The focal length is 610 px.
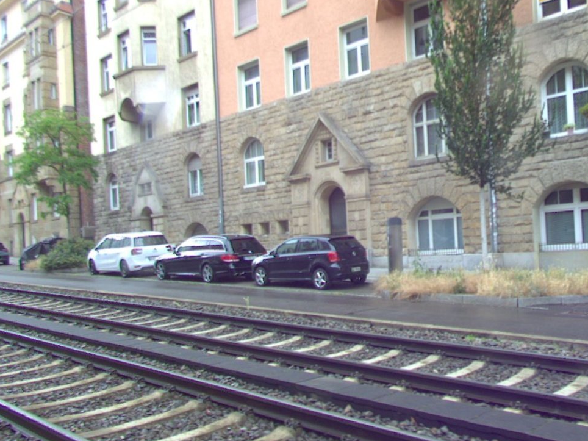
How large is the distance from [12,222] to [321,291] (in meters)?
38.6

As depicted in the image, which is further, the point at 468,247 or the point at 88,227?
the point at 88,227

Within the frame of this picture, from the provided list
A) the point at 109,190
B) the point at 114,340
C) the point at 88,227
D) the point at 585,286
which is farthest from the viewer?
the point at 88,227

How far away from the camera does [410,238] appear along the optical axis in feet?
65.2

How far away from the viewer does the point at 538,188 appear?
634 inches

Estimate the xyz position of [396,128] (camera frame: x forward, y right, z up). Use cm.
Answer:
(2005, 341, 299)

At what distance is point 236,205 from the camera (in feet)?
88.2

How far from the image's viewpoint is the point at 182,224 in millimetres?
30235

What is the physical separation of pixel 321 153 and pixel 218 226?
724cm

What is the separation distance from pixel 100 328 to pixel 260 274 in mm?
7264

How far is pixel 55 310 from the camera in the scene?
15.5 meters

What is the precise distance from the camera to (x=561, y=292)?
11658 millimetres

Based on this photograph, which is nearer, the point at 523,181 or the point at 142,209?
the point at 523,181

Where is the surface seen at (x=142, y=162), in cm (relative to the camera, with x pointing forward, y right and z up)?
(3324, -768, 289)

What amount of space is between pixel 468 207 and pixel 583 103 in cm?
433

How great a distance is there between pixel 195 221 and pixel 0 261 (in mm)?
15768

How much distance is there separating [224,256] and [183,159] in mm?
11539

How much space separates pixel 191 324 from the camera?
11695 millimetres

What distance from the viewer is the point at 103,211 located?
36.6 m

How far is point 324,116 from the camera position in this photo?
22652 mm

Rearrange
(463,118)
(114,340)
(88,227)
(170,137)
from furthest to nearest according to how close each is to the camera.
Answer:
(88,227), (170,137), (463,118), (114,340)

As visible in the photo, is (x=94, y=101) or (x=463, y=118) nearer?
(x=463, y=118)

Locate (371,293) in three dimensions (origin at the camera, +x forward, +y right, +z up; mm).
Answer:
(15429, 1996, -1827)
